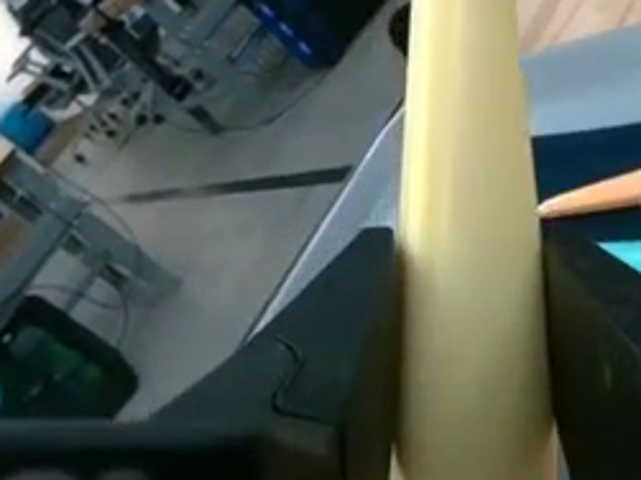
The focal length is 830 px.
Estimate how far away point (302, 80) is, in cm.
394.0
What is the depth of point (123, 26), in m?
3.98
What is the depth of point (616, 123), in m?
0.49
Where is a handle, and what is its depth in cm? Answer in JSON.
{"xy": [466, 141], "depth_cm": 9.8}
